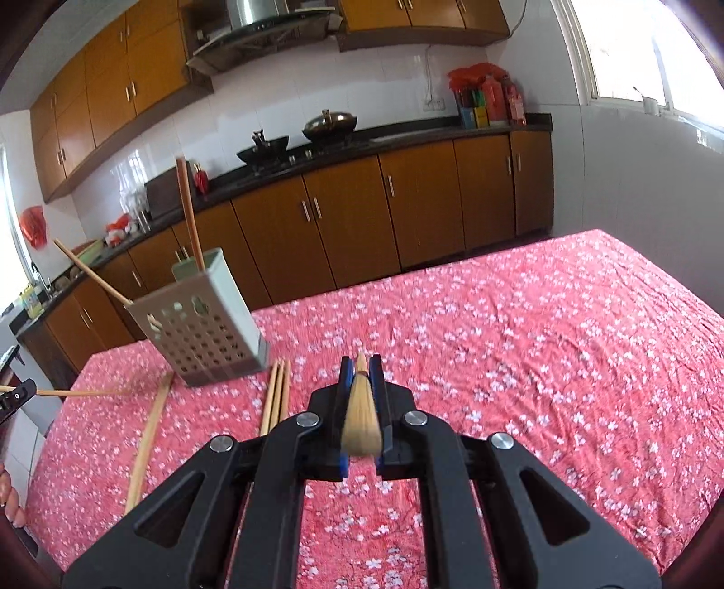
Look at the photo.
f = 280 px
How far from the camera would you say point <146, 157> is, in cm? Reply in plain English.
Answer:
In camera coordinates, point <146, 157> has a depth of 142.3 centimetres.
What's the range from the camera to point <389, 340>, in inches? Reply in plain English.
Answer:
In this image, the depth of point <389, 340> is roughly 12.6 inches.
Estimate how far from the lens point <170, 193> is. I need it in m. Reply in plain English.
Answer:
The range from the camera to point <170, 193> is 1.544 metres.
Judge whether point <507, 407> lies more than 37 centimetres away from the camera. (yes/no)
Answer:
no
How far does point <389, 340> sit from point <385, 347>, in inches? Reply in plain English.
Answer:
Between point <385, 347> and point <389, 340>, the distance is 0.4 inches.
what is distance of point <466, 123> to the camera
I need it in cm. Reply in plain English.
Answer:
From the viewpoint of this photo, point <466, 123> is 153.6 centimetres away.
